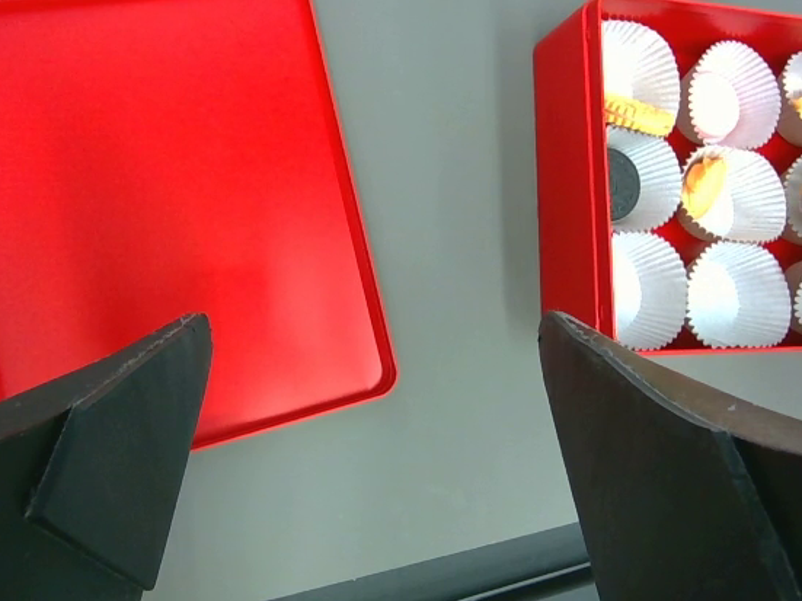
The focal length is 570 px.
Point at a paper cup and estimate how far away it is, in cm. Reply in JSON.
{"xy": [738, 307], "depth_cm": 36.1}
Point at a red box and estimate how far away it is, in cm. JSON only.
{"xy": [574, 216], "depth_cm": 31.8}
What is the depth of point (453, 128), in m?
0.345
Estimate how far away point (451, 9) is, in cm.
35.1
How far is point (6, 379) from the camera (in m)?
0.275
